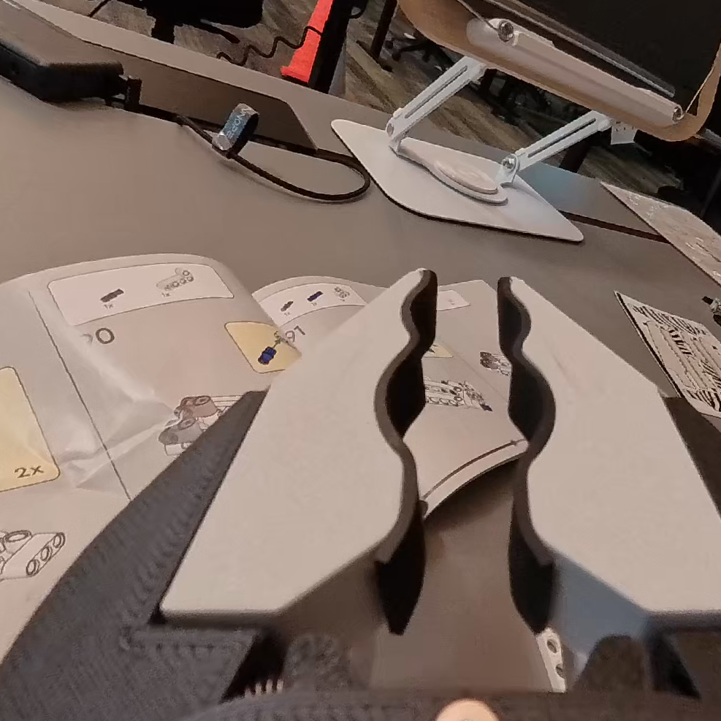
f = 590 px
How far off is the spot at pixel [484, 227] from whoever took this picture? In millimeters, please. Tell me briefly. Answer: In this image, the depth of the spot at pixel [484, 227] is roughly 477 millimeters.
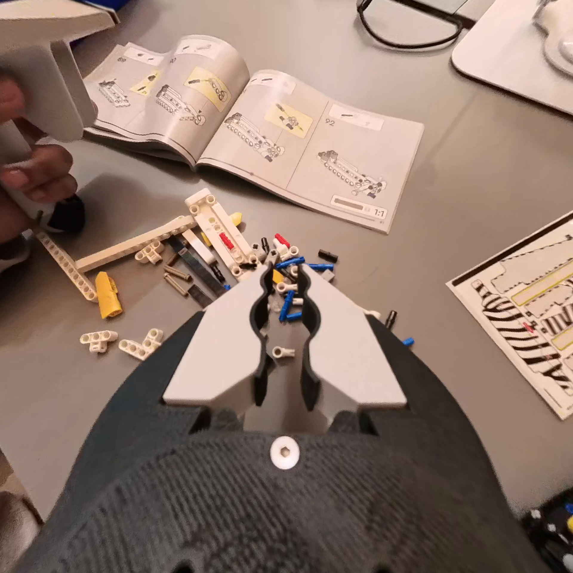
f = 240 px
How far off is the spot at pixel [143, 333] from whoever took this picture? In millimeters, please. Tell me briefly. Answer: In this image, the depth of the spot at pixel [143, 333] is roughly 188 millimeters.
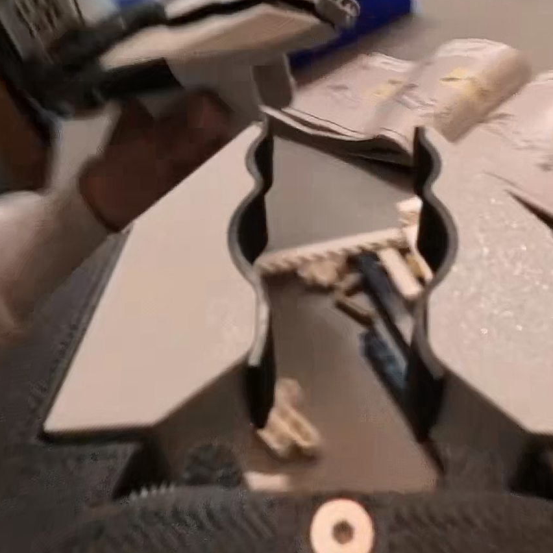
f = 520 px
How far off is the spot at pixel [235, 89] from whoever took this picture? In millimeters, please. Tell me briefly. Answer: In this image, the depth of the spot at pixel [235, 89] is roughly 209 millimeters.
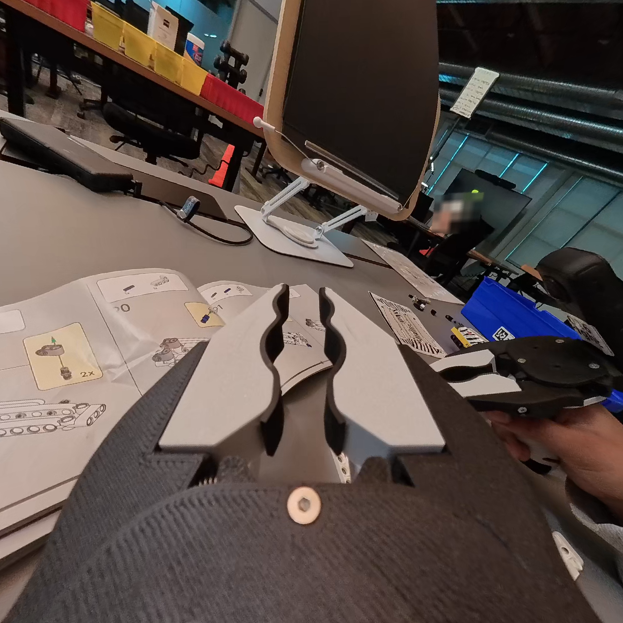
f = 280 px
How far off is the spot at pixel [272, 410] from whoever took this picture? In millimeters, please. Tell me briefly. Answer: In this image, the depth of the spot at pixel [272, 410] is roughly 71 millimeters.
